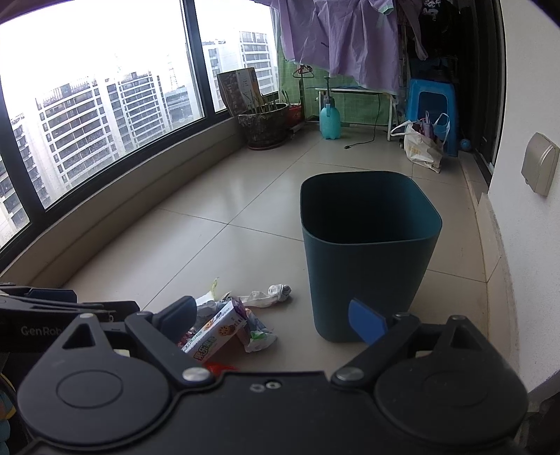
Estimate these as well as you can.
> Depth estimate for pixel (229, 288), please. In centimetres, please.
About 67.0cm.
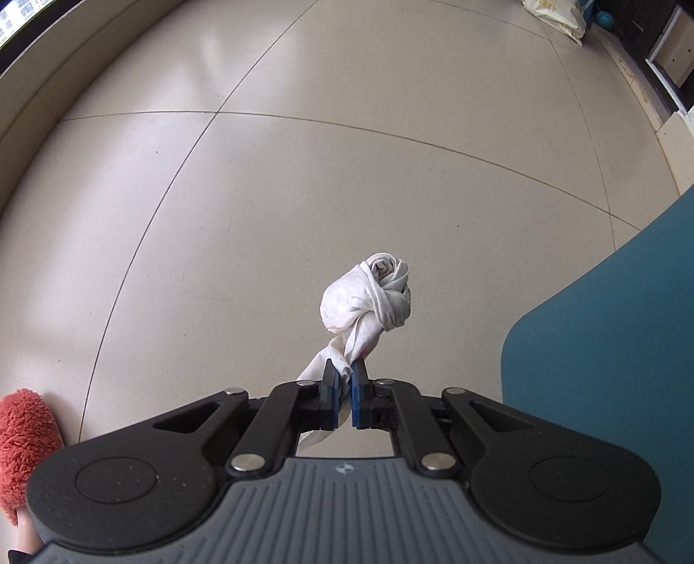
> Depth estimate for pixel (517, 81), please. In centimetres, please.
About 42.8cm.
